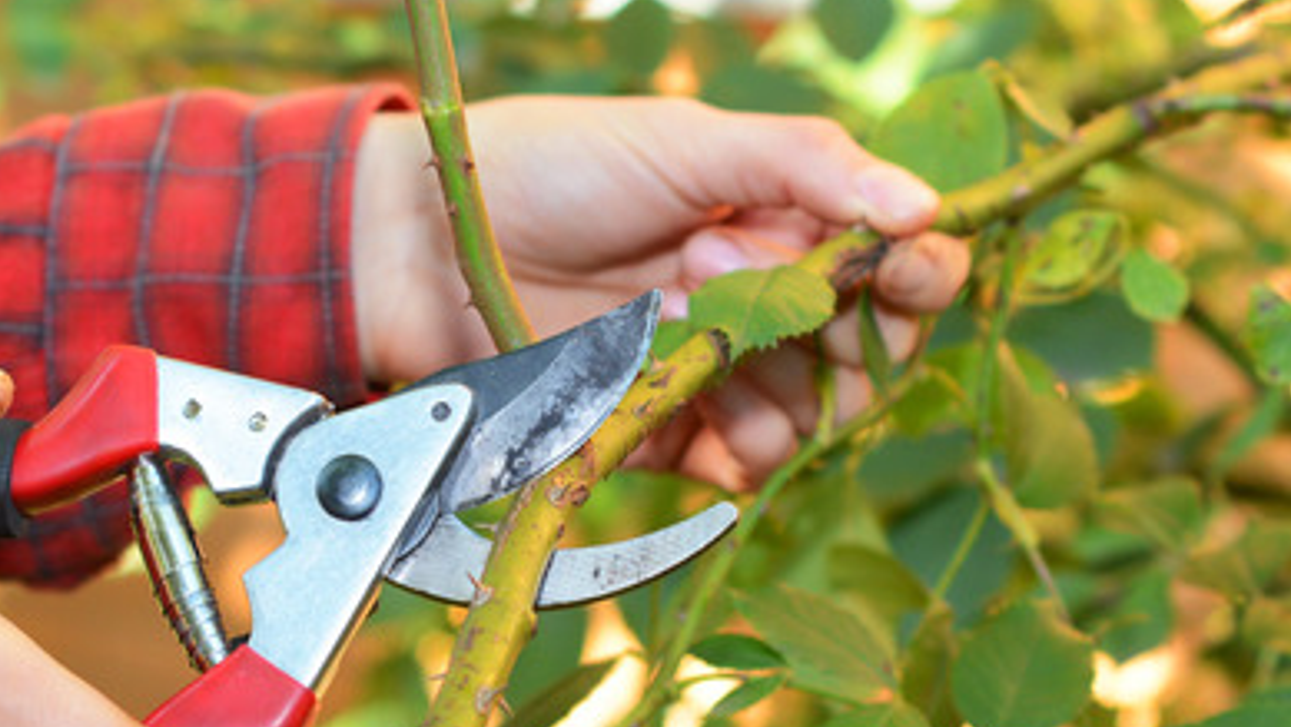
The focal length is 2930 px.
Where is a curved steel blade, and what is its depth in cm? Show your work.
Pixel: (569, 565)
Endpoints: (386, 575), (731, 526)
Apparent span = √((731 - 386)² + (575 - 526)²) = 348 px
Physical span ≈ 6.0 cm
Distance = focal length · physical span / apparent span = 2930 · 6.0 / 348 = 50.5 cm
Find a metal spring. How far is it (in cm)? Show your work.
Pixel: (177, 565)
Endpoints: (137, 459), (210, 668)
Apparent span = √((210 - 137)² + (668 - 459)²) = 221 px
Physical span ≈ 3.9 cm
Distance = focal length · physical span / apparent span = 2930 · 3.9 / 221 = 51.7 cm
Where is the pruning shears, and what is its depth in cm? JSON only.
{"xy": [283, 463], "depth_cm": 51.7}
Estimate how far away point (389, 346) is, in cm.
64.8
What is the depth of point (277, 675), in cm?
49.7
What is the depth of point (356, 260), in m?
0.645
